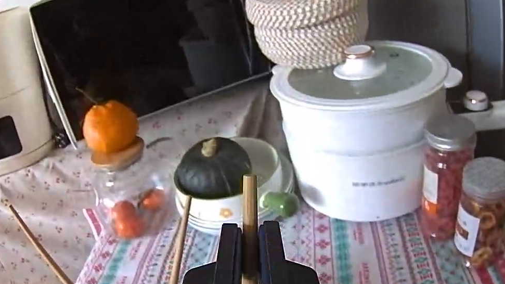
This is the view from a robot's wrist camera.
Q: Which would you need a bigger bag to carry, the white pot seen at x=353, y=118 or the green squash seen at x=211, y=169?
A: the white pot
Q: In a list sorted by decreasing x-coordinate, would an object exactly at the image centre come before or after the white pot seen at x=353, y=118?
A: after
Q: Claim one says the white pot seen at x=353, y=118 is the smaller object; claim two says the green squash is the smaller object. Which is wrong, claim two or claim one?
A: claim one
